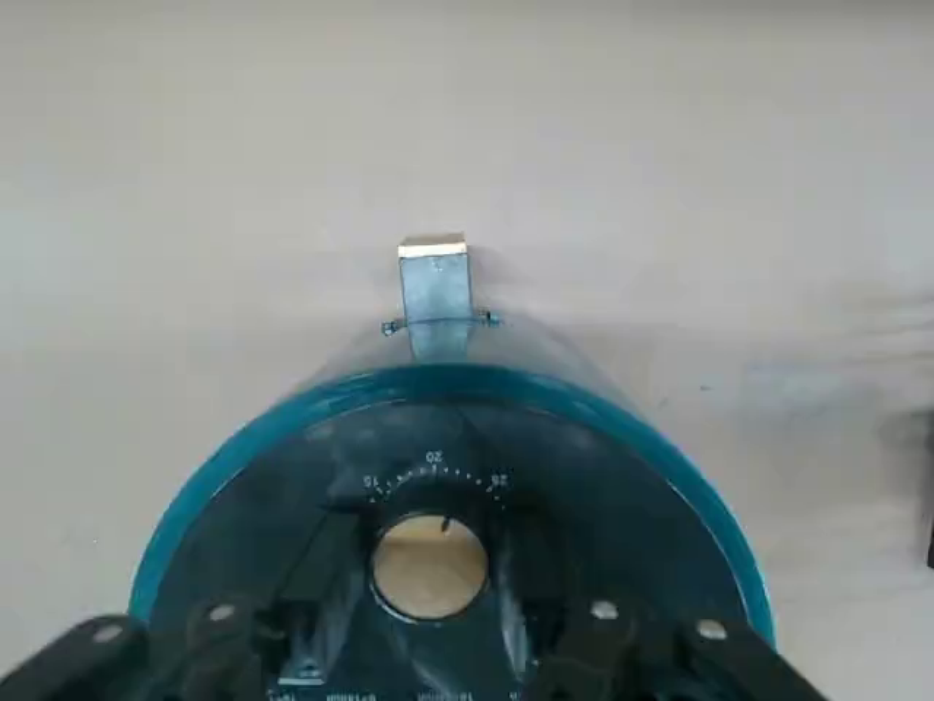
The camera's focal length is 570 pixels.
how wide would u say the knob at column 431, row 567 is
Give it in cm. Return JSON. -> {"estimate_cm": 3.1}
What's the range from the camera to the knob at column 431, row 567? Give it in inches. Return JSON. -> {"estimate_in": 6.0}
